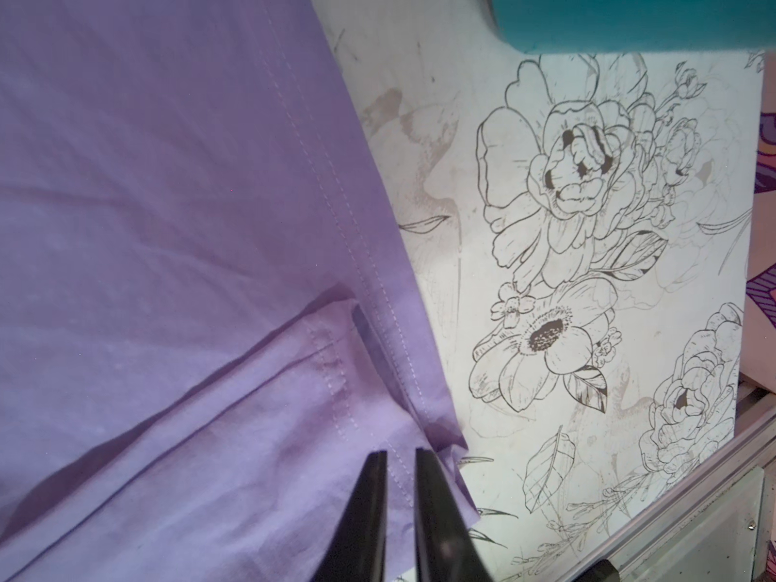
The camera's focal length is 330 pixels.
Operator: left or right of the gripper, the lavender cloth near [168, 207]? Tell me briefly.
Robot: To grasp the lavender cloth near [168, 207], the jaws have to slide left.
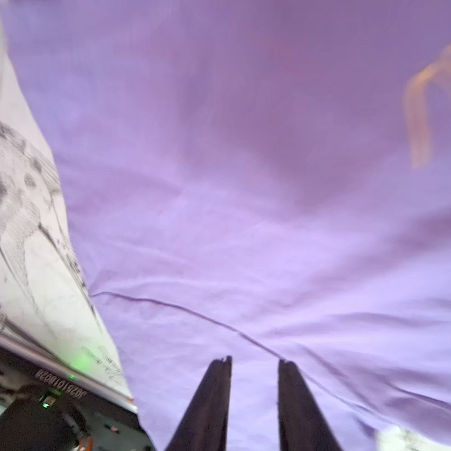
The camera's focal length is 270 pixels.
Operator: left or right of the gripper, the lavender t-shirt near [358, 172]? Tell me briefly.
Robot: To grasp the lavender t-shirt near [358, 172], the jaws have to slide right.
